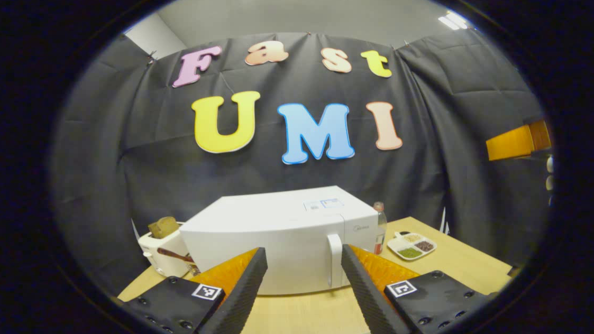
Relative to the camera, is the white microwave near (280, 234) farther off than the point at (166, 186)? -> No.
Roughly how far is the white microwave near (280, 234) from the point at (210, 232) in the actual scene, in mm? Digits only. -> 145
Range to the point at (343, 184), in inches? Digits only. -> 32.2
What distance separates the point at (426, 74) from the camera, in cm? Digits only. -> 78.2
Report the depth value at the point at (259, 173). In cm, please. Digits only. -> 77.2
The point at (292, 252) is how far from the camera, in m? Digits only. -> 0.304
